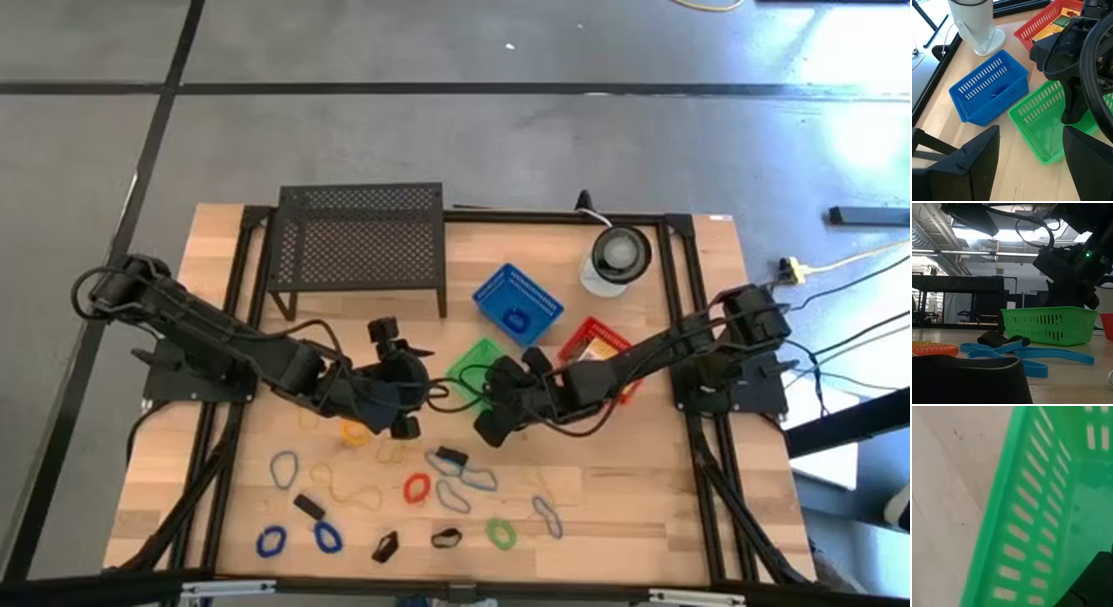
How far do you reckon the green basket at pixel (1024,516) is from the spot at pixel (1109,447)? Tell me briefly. About 62 millimeters apart.
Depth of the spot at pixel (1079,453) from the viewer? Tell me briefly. I'd say 151 millimeters.
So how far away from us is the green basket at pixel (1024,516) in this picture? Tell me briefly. 112 millimeters from the camera.
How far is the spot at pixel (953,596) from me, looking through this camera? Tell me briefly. That's 155 millimeters.
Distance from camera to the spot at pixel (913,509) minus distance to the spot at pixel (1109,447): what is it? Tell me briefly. About 37 millimeters further away.
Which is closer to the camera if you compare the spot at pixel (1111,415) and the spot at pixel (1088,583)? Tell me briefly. It's the spot at pixel (1088,583).
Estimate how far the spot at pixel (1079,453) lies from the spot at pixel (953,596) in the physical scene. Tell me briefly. My estimate is 93 millimeters.
